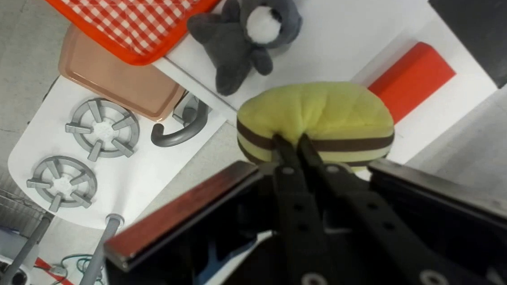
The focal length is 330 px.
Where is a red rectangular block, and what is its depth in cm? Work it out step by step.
Position in the image: (412, 82)
Edges: (395, 62), (425, 99)
Size in the image = √((425 − 395)² + (99 − 62)²) = 48 px
Physical size ≈ 3.1 cm
Depth = focal length × physical size ÷ size in the image = 330 × 3.1 ÷ 48 = 21.3 cm
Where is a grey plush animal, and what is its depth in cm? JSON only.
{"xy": [229, 49], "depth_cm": 18.8}
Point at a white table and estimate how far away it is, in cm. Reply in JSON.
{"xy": [340, 29], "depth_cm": 21.7}
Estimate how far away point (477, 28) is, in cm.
20.9
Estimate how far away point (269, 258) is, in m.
0.09
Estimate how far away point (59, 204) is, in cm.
73.0
